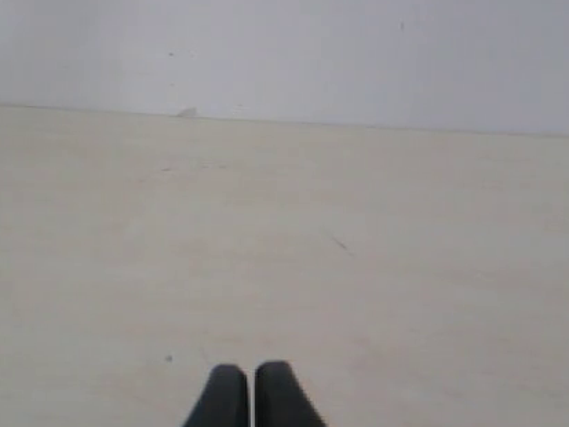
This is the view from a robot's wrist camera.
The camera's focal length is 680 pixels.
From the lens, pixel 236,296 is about 17.4 inches away.
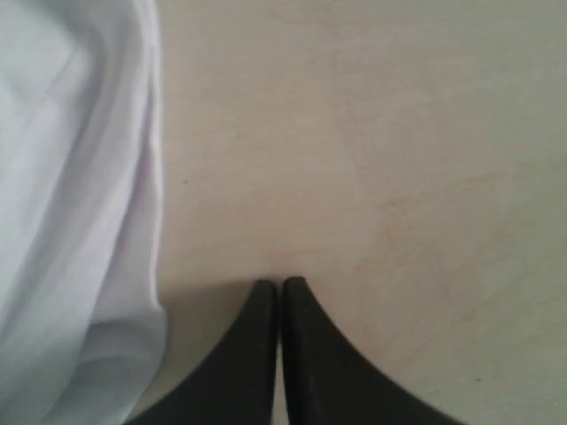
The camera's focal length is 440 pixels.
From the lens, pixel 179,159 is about 4.6 inches away.
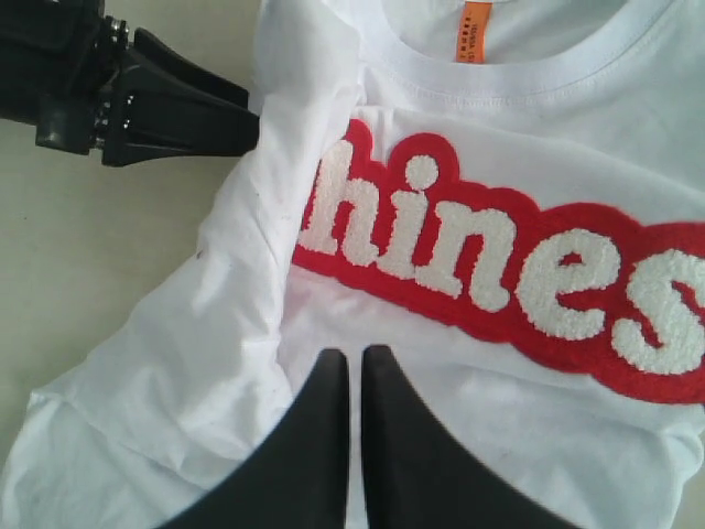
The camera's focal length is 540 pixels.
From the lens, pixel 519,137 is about 9.8 inches away.
